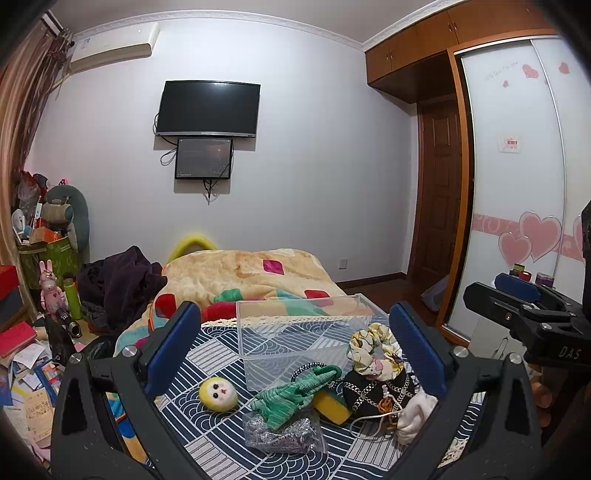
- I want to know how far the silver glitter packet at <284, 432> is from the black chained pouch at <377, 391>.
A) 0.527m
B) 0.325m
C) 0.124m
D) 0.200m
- C)
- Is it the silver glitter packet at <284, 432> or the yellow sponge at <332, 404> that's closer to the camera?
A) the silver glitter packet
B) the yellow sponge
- A)
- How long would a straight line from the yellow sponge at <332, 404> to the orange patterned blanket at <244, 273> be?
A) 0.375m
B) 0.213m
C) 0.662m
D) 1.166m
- C)
